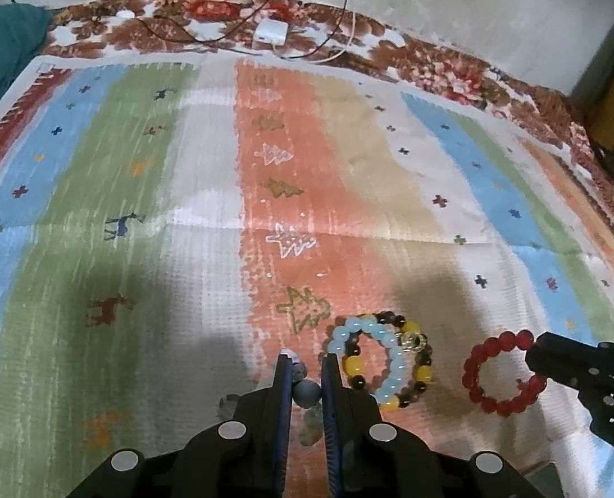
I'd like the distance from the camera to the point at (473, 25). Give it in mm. Roughly 819 millimetres.
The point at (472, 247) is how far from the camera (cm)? I'd estimate 35 centimetres.
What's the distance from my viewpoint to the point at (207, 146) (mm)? That's 353 millimetres.
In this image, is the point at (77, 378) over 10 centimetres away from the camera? Yes.
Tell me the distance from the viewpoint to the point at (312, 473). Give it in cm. I'd say 17 centimetres.
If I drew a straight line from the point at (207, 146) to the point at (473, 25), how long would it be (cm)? They're about 98 centimetres apart.
